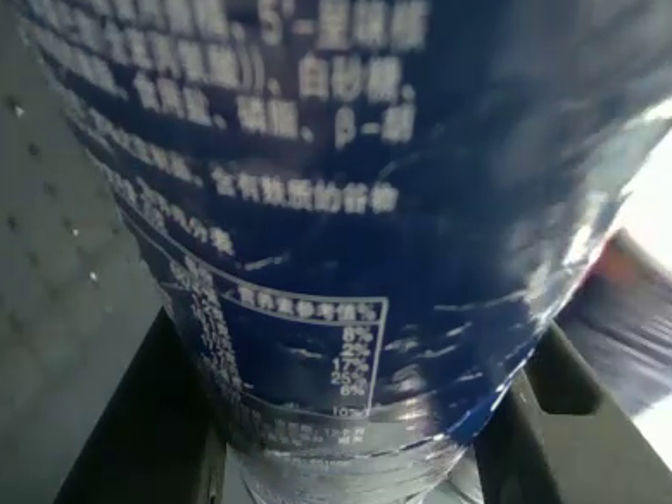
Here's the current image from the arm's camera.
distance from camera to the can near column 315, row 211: 4 cm
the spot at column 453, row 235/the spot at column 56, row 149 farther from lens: The spot at column 56, row 149
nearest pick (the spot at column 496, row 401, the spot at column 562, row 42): The spot at column 562, row 42
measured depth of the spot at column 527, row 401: 8 cm
